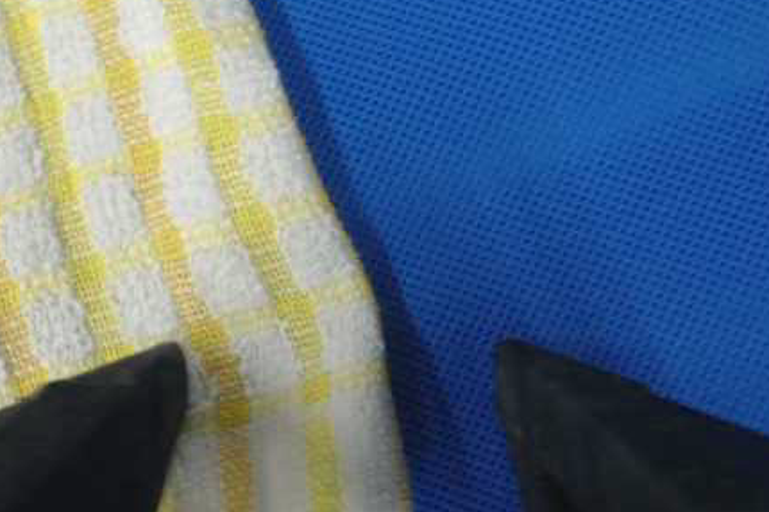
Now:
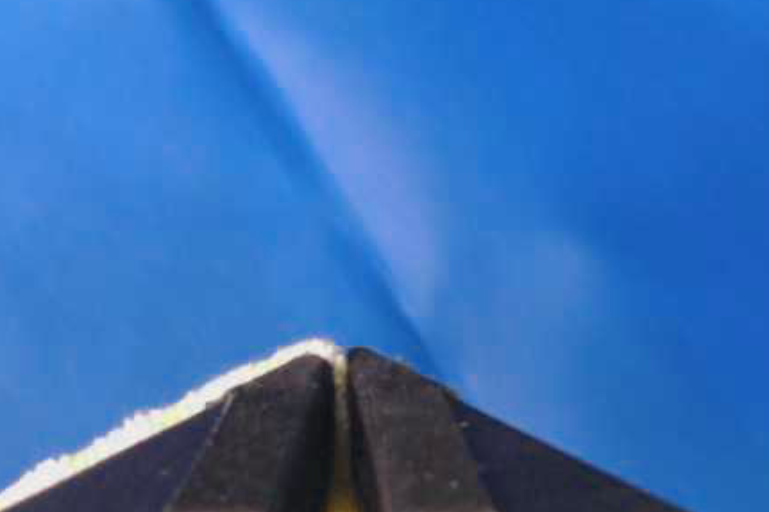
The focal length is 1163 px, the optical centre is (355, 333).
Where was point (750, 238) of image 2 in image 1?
out of view
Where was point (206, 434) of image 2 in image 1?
on the gripper
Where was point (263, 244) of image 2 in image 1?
out of view
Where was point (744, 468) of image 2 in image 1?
out of view
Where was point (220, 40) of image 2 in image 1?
out of view
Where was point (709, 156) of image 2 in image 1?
out of view
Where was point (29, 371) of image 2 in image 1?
out of view
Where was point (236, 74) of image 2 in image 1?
out of view
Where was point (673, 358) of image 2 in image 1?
out of view
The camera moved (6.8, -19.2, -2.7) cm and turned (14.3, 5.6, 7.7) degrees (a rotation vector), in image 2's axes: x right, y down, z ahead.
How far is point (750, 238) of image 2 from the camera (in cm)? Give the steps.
In image 1: out of view, so can't triangulate
Depth ~ 26.4 cm
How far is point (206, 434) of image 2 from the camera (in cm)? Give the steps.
In image 1: it moves with the camera, so can't triangulate
Depth ~ 11.1 cm
